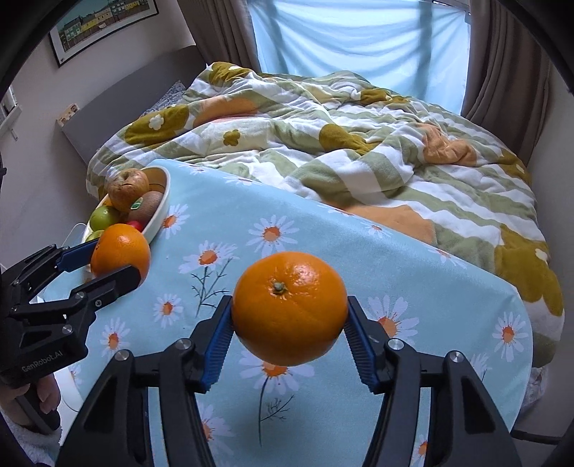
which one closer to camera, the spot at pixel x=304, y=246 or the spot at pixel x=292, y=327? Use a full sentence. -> Comparing the spot at pixel x=304, y=246 and the spot at pixel x=292, y=327, the smaller distance from the camera belongs to the spot at pixel x=292, y=327.
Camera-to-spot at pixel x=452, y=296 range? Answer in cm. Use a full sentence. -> The spot at pixel x=452, y=296 is at a depth of 16.5 cm.
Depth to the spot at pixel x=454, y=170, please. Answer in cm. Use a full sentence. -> From the viewpoint of this photo, the spot at pixel x=454, y=170 is 49.0 cm away.
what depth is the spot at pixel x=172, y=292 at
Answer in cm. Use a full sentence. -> From where the picture was taken, the spot at pixel x=172, y=292 is about 21.5 cm away.
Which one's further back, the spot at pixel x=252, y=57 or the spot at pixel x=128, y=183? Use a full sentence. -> In terms of distance to the camera, between the spot at pixel x=252, y=57 and the spot at pixel x=128, y=183 the larger belongs to the spot at pixel x=252, y=57.
